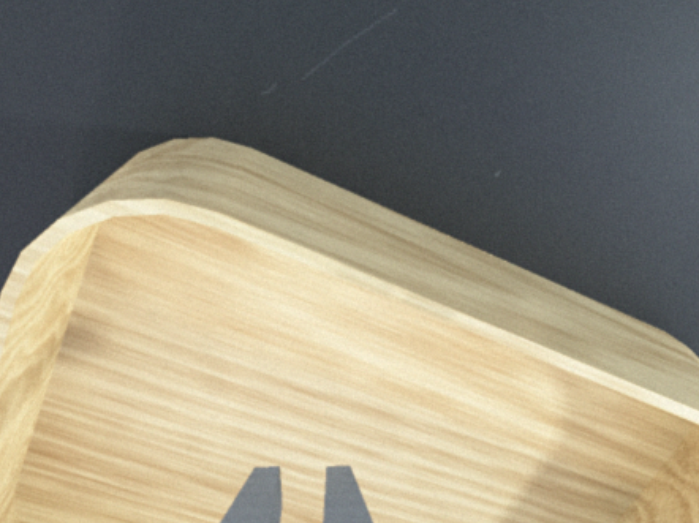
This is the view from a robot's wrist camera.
To line the gripper up with the bin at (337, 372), it needs to move 5 mm right.
In the gripper's forward direction, the gap from the tips to the bin measures 59 mm.
To point right at the spot at (154, 255), I need to shift 42 mm left and 27 mm up.
